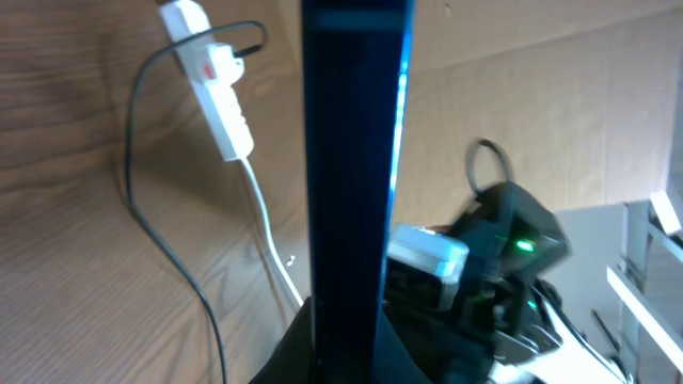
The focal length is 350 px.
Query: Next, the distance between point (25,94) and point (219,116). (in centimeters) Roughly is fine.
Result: 22 cm
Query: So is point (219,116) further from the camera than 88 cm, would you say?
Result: no
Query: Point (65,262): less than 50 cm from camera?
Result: yes
